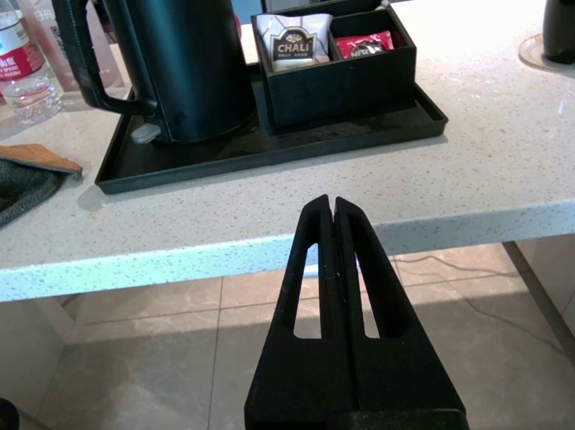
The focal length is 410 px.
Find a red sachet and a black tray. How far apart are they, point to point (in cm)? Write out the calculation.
Red sachet: pixel (373, 40), depth ≈ 49.8 cm
Black tray: pixel (140, 165), depth ≈ 45.5 cm
Gap in the image plane ≈ 31.2 cm
Depth gap = 49.8 - 45.5 = 4.3 cm
Straight-line distance = sqrt(gap in the image plane^2 + depth gap^2) = sqrt(31.2^2 + 4.3^2) = 31.5 cm
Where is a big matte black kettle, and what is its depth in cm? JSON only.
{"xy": [176, 33], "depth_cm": 40.2}
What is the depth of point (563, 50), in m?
0.502
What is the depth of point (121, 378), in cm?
124.6
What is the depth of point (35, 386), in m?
1.199
